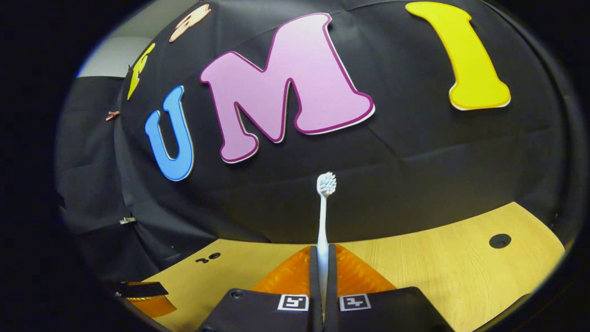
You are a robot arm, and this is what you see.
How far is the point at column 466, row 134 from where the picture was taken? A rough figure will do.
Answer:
Around 8 inches.
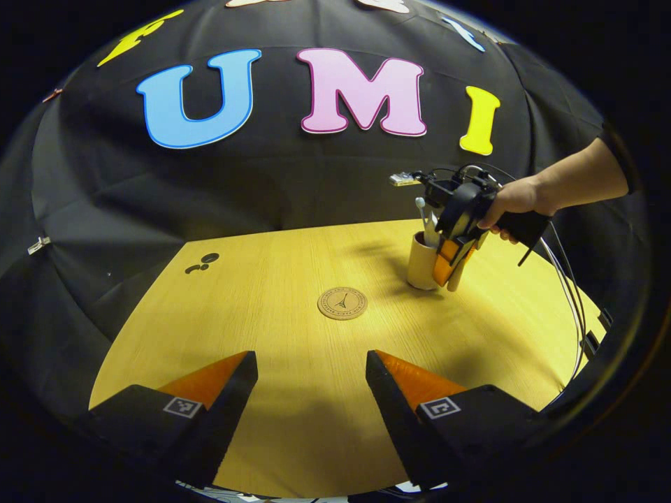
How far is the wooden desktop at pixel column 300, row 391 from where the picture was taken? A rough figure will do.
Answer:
Around 9 inches.
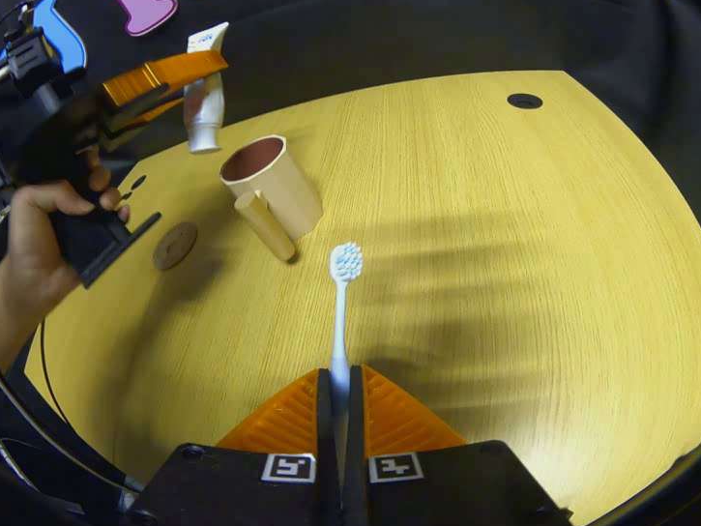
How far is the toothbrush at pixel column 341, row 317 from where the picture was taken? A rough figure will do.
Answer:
Around 6 inches.
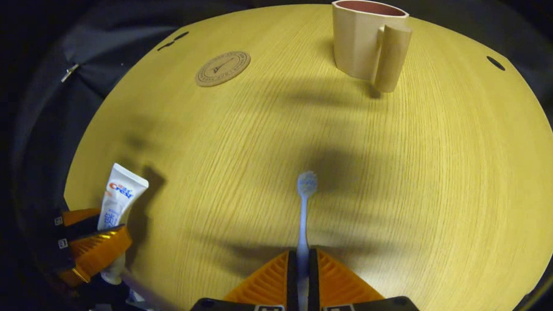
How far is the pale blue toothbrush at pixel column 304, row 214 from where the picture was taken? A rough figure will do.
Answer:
Around 6 inches.
